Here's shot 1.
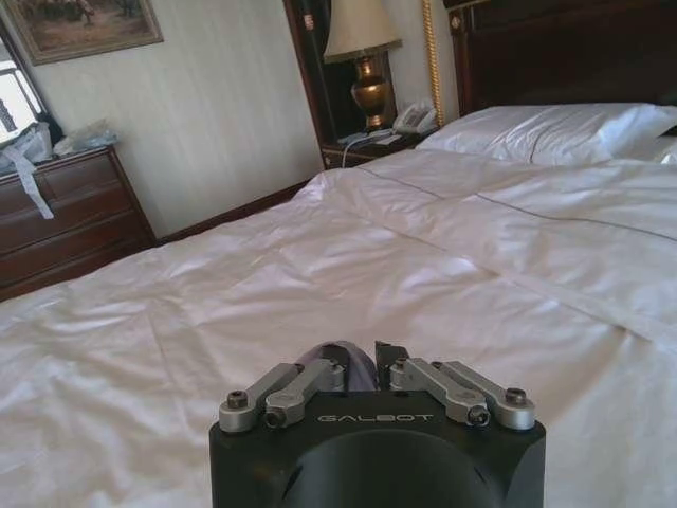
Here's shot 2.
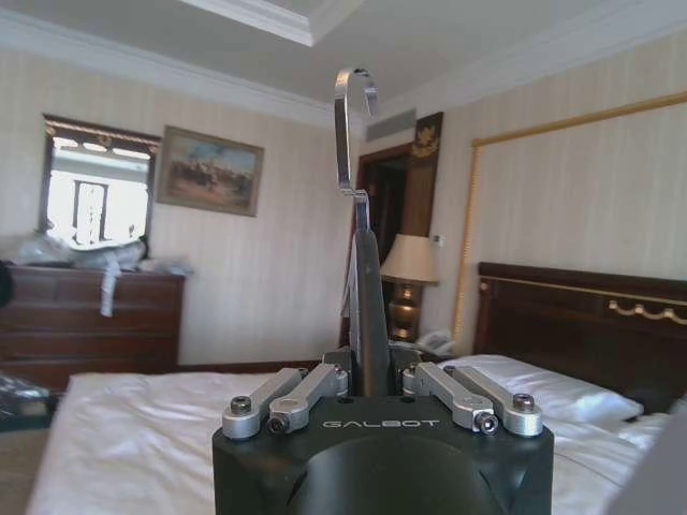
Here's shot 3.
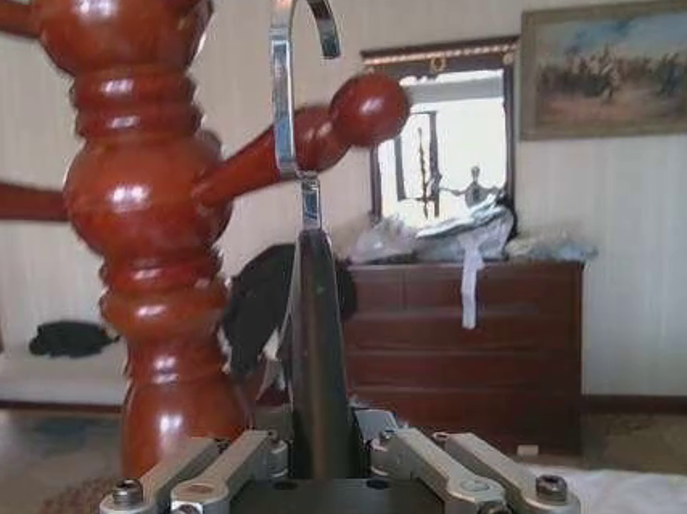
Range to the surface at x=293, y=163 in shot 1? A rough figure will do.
12 ft

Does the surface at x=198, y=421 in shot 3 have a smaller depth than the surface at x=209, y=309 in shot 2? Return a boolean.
true

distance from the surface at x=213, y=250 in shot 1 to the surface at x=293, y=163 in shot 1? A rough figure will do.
8 ft

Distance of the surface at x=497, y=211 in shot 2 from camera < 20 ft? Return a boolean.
true

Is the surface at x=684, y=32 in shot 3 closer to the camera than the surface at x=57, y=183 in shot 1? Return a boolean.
false

